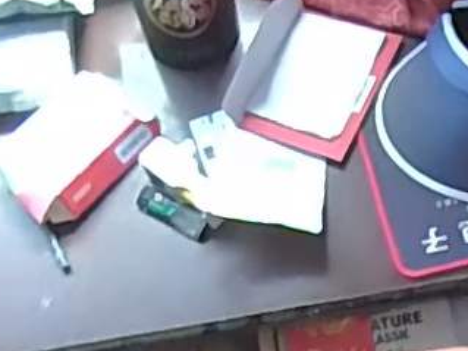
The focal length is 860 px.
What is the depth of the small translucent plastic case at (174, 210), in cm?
87.4
